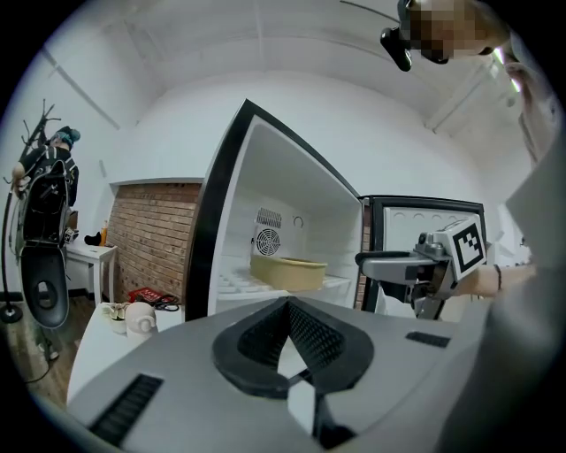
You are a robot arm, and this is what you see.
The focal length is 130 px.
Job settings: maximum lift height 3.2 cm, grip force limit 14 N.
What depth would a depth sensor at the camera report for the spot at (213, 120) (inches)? 34.6 inches
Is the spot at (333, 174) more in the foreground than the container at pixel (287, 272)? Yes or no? no
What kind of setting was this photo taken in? An indoor room with white walls
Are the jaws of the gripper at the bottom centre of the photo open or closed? Open
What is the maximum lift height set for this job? The maximum lift height is 3.2 cm.
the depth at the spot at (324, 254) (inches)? 17.4 inches
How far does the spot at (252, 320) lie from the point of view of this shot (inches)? 2.9 inches
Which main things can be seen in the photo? Small open fridge, yellowish container, grippers, coat rack, brick-patterned panel, white tables
